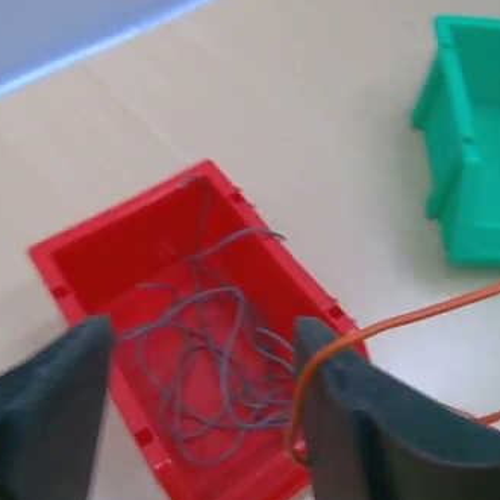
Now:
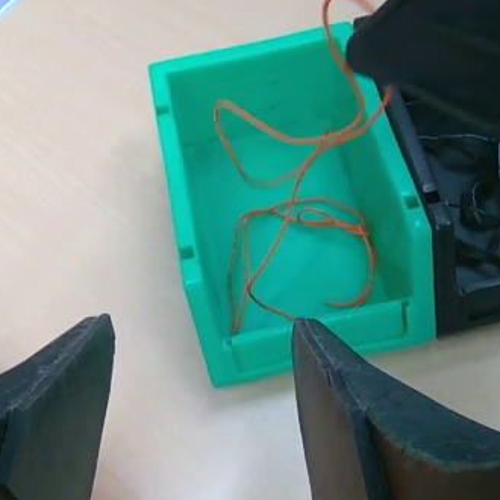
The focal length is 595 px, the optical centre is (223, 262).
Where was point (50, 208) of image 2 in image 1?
[294, 120]
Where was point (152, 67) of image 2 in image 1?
[438, 18]
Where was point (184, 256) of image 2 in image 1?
[466, 142]
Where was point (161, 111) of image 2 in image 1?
[444, 46]
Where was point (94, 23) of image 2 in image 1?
[336, 1]
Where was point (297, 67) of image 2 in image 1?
out of view
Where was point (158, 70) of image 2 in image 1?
[443, 21]
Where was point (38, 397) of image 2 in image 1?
on the gripper
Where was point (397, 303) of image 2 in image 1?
out of view
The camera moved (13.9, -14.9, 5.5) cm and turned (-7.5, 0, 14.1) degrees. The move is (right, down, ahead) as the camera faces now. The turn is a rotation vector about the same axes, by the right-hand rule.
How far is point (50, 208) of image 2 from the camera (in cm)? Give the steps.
Match in image 1: (294, 120)
Lens distortion: small
Without the rotation = (294, 120) rotated by (7.5, 0, -14.1) degrees = (249, 21)
Parallax in x = 249 - 50 = 199 px
Pixels from centre = 249 - 223 = 26 px
Depth = (focal length * move right - pixels from centre * move ahead) / parallax = (595 * 13.9 - 26 * 5.5) / 199 = (8270.5 - 143) / 199 = 8127.5 / 199 = 40.8 cm
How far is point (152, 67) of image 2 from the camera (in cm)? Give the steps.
Match in image 1: (438, 18)
Lens distortion: small
Without the rotation = (438, 18) rotated by (7.5, 0, -14.1) degrees = (373, -128)
Parallax in x = 373 - 152 = 221 px
Pixels from centre = 373 - 223 = 150 px
Depth = (focal length * move right - pixels from centre * move ahead) / parallax = (595 * 13.9 - 150 * 5.5) / 221 = (8270.5 - 825) / 221 = 7445.5 / 221 = 33.7 cm
